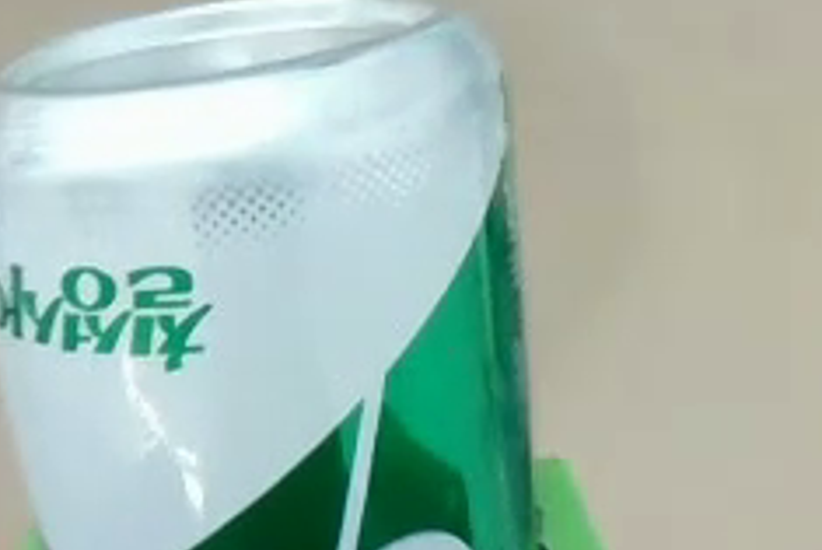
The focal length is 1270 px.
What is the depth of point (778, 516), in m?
0.419
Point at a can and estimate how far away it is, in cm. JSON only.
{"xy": [243, 229], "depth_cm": 9.7}
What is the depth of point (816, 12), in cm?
37.2
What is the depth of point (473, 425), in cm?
10.7
